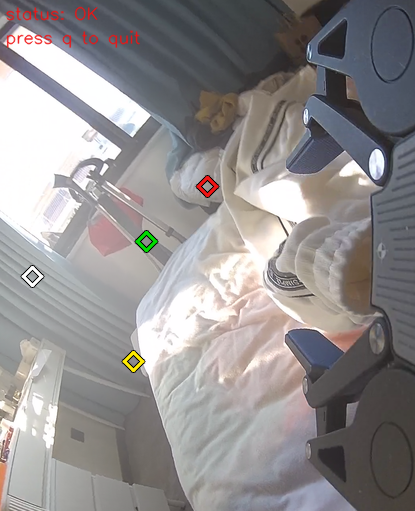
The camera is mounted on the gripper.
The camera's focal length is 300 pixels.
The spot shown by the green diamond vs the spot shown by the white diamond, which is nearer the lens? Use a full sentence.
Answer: Comparing how far the spot shown by the green diamond and the spot shown by the white diamond are from the camera, the nearer is the spot shown by the green diamond.
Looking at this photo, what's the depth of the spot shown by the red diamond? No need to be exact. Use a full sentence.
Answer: The z-distance from the camera to the spot shown by the red diamond is 1269 millimetres.
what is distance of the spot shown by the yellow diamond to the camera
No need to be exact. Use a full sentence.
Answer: Seen from the camera, the spot shown by the yellow diamond lies at a depth of 1815 millimetres.
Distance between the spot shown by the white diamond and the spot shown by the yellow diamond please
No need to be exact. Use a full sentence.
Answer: As the crow flies, the spot shown by the white diamond to the spot shown by the yellow diamond is 840 millimetres.
